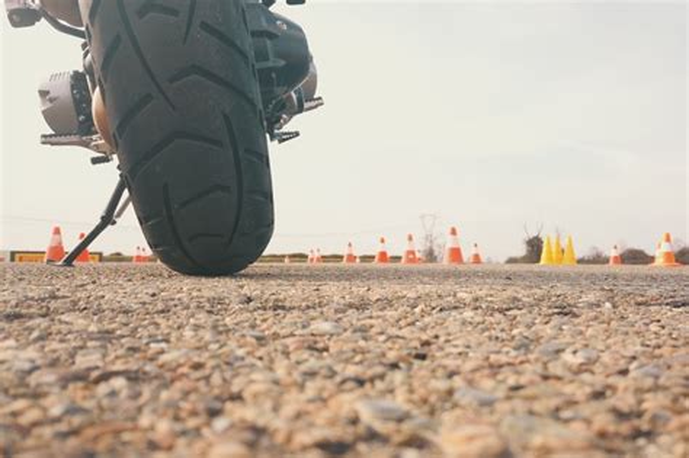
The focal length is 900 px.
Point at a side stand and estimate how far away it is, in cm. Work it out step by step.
Location: (103, 223)
Edges: (66, 266), (125, 185)
Apparent span = √((125 − 66)² + (266 − 185)²) = 100 px
Real span ≈ 26.0 cm
Depth = focal length × real span ÷ apparent span = 900 × 26.0 ÷ 100 = 234.0 cm
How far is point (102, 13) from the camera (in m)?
1.75
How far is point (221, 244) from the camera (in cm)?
190.6
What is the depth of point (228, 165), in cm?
181.8
